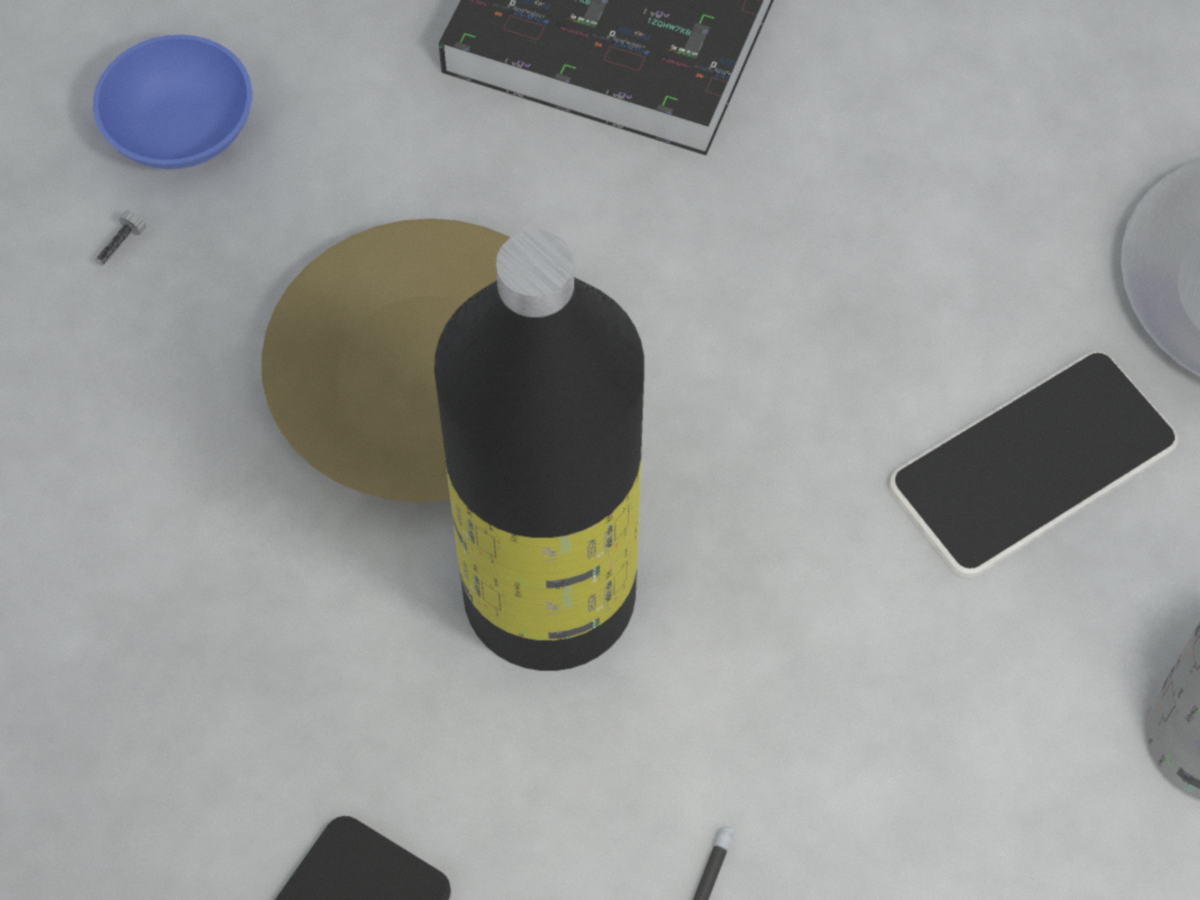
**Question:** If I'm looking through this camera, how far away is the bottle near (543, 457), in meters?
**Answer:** 0.9 meters

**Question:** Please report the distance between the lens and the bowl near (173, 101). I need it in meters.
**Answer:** 1.3 meters

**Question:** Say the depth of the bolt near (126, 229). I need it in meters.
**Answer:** 1.2 meters

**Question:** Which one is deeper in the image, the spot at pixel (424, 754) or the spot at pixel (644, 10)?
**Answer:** the spot at pixel (644, 10)

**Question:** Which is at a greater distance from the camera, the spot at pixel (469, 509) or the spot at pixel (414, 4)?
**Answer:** the spot at pixel (414, 4)

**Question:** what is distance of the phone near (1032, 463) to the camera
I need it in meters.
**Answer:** 1.2 meters

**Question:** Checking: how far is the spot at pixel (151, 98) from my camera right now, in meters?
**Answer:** 1.3 meters

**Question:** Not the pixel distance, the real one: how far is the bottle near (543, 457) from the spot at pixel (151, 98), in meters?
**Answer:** 0.5 meters

